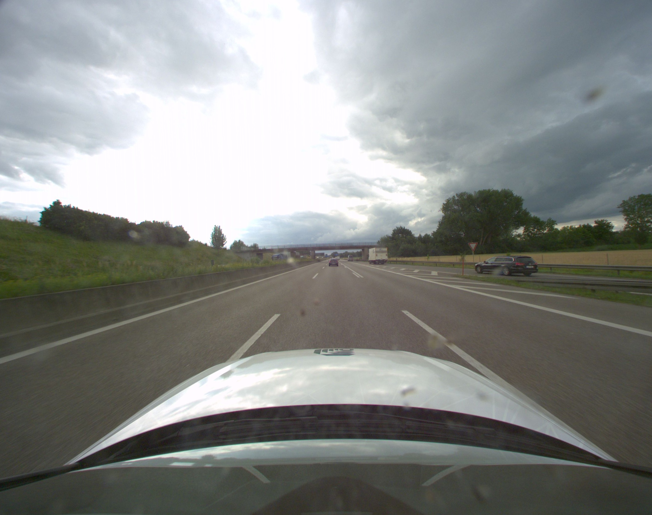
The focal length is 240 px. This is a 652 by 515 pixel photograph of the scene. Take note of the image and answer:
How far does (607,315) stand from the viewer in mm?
5859

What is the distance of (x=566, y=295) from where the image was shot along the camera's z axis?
28.9 feet

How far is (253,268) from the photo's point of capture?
60.0 ft

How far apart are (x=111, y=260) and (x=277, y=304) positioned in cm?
4355

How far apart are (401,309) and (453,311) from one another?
1350 mm

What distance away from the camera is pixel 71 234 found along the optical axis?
129ft

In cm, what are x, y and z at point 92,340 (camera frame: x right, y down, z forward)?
(-472, 164, 484)

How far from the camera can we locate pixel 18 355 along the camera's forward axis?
13.3ft

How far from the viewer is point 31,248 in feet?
99.8

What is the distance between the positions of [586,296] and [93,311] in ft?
48.7

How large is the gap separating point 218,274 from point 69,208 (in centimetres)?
4770

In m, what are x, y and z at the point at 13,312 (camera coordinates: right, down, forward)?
(-5.84, 1.02, 4.50)

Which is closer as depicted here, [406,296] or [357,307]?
[357,307]

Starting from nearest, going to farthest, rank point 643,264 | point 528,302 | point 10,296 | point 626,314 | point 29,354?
point 29,354 → point 10,296 → point 626,314 → point 528,302 → point 643,264

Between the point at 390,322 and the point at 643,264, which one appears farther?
the point at 643,264

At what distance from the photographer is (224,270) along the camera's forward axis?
14089 mm

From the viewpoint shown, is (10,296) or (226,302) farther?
(226,302)

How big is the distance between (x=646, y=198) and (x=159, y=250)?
141126 millimetres

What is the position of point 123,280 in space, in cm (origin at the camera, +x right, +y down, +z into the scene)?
(-612, 71, 720)

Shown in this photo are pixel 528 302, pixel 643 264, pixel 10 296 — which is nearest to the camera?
pixel 10 296

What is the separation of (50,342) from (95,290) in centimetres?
162

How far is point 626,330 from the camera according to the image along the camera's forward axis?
4726mm

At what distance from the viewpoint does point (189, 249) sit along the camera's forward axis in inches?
2663
